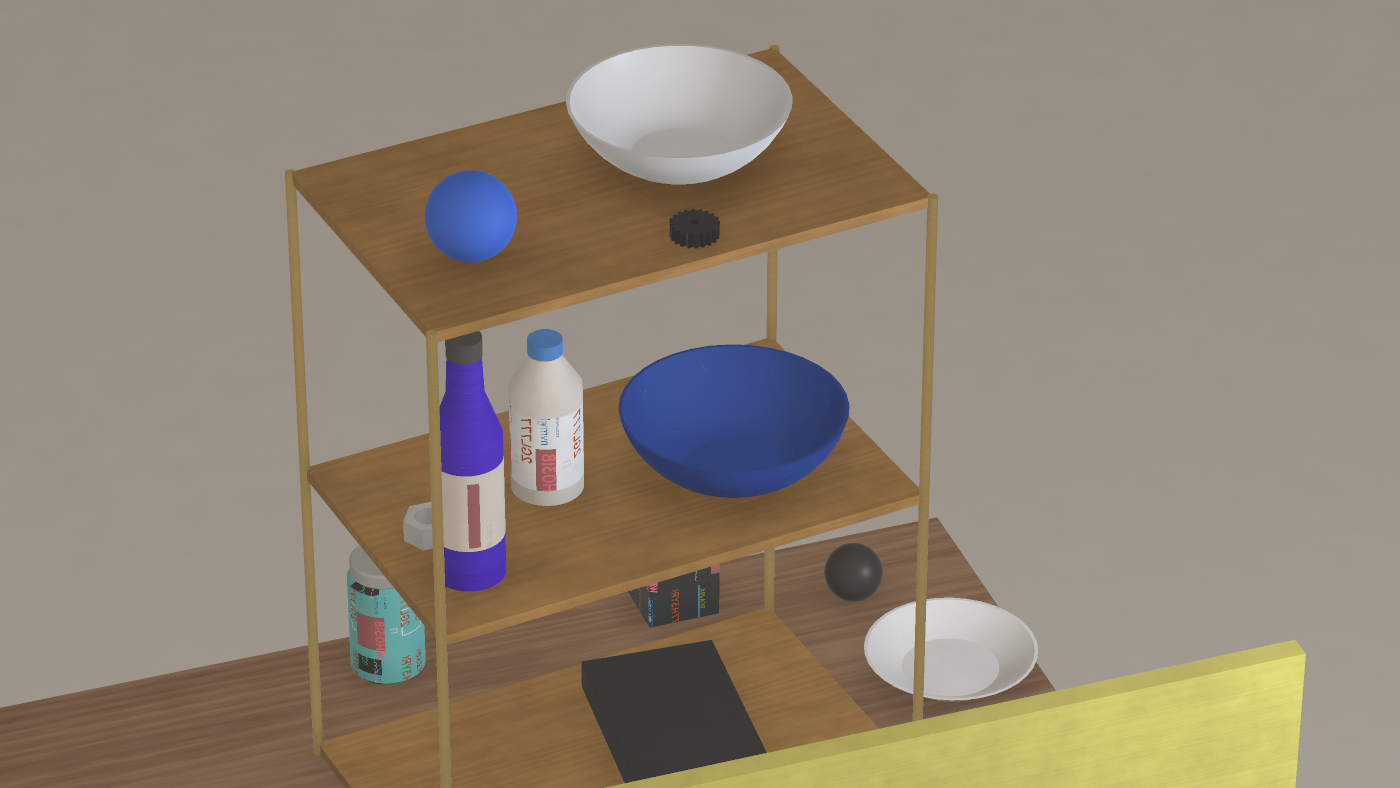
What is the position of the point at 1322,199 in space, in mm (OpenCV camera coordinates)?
(847, -265, 7215)

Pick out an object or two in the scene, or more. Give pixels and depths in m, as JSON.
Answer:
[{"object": "bottle", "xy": [471, 472], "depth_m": 4.311}]

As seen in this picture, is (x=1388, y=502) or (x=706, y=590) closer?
(x=706, y=590)

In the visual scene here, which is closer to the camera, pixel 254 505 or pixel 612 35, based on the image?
pixel 254 505

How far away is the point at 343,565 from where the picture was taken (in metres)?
6.492

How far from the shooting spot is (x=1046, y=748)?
4.183 meters

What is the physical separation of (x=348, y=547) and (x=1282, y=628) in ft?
3.763

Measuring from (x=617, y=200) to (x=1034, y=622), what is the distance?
7.094 feet

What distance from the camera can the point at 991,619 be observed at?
4833 millimetres

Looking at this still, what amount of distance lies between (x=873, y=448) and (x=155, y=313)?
257.3cm

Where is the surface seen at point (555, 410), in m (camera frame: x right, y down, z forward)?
(-0.121, 0.014, 4.429)

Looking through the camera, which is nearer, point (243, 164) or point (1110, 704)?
point (1110, 704)

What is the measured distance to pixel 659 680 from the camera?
185.76 inches

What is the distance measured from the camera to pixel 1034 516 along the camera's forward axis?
6.581 metres

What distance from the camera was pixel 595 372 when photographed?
22.487 feet

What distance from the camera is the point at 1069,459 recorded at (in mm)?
6687

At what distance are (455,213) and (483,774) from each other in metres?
0.657

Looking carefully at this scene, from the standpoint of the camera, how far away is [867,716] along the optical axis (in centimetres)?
472.4
